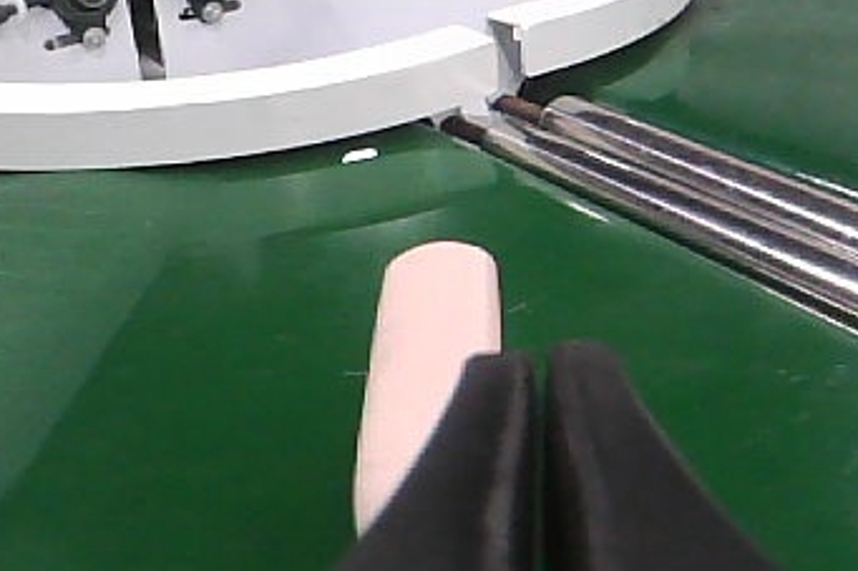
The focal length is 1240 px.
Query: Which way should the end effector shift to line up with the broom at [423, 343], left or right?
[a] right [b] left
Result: [b] left
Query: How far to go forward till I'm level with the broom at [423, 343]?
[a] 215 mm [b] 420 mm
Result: [a] 215 mm
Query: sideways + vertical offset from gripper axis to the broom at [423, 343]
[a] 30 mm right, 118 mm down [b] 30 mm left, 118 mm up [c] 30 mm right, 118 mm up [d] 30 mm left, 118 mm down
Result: [d] 30 mm left, 118 mm down
